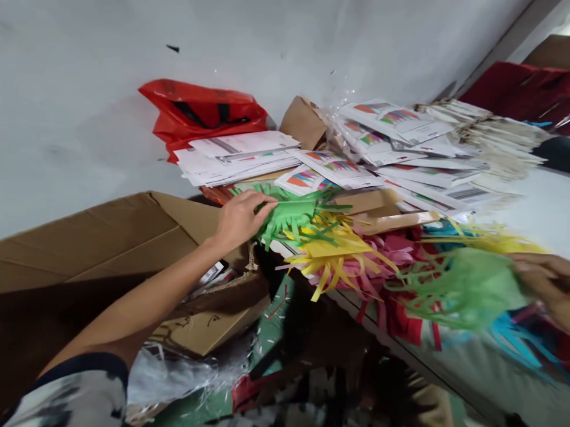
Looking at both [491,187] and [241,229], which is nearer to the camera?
[241,229]

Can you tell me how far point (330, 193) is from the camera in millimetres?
475

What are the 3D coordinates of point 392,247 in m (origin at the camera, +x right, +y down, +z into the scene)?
(0.229, 0.095, 0.383)

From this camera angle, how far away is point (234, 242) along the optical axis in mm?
312

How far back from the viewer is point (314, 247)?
1.143 feet

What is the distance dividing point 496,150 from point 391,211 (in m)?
0.524

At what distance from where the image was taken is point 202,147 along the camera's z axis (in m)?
0.527

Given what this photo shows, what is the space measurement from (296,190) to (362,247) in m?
0.259

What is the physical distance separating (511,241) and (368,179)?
12.56 inches

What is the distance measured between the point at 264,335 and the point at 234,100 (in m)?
1.284

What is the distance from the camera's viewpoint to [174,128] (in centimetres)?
48.2

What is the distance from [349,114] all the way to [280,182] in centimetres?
30.9

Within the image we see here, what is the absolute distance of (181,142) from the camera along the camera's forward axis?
0.527 m

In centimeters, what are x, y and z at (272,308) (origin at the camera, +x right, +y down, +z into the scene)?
(-6.6, 69.4, 102.5)

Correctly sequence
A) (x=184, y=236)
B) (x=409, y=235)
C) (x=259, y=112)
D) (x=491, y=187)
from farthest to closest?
(x=184, y=236) > (x=259, y=112) > (x=491, y=187) > (x=409, y=235)

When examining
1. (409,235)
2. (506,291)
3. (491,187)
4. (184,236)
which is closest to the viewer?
(506,291)

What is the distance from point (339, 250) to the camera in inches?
13.44

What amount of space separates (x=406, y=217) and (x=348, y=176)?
19.3 cm

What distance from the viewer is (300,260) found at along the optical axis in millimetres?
385

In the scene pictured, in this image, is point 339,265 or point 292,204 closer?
point 339,265

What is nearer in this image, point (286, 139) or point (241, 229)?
point (241, 229)

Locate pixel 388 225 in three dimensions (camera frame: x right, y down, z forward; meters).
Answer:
(0.206, 0.031, 0.359)

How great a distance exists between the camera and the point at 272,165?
548 millimetres
